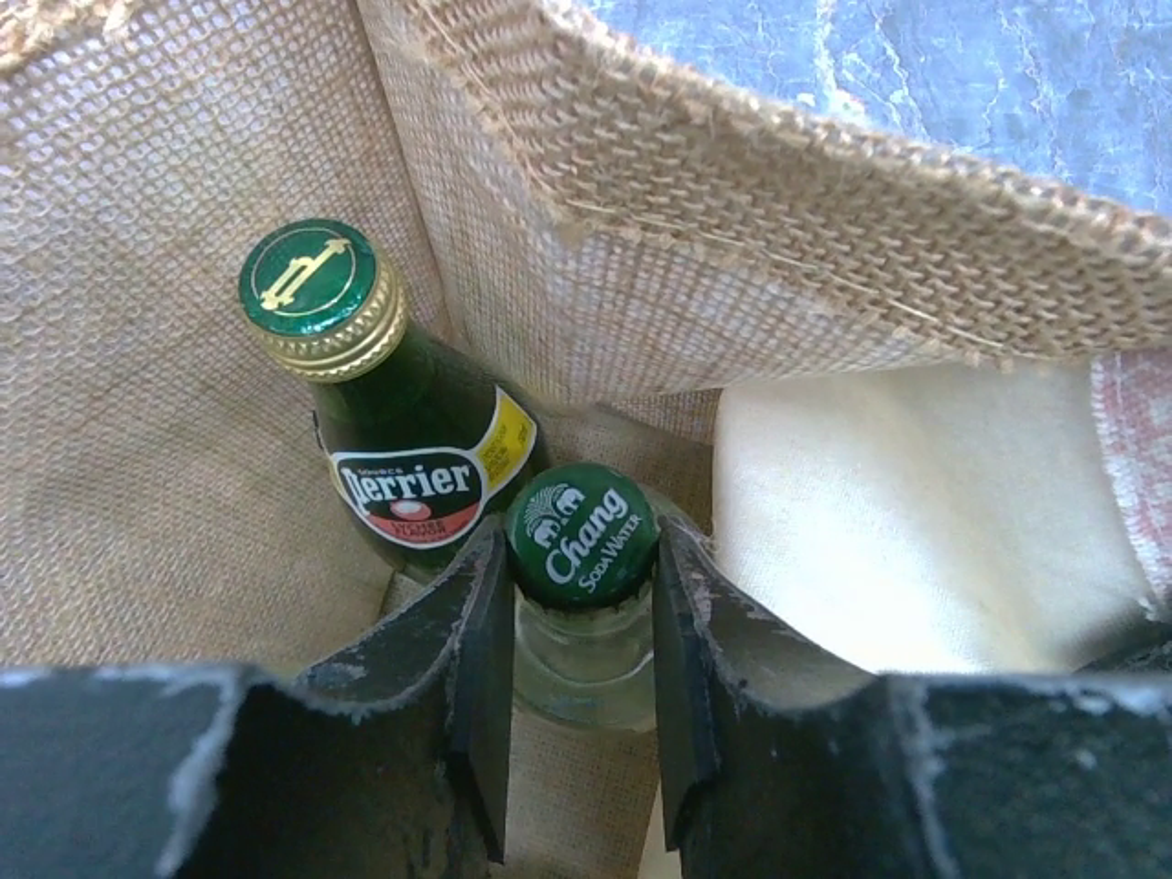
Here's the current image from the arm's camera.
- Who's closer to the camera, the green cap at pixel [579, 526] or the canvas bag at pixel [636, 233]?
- the canvas bag
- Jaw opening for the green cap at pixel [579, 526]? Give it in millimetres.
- Something like 25 mm.
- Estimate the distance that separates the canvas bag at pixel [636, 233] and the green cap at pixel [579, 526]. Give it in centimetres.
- Roughly 5.1 cm in a straight line.
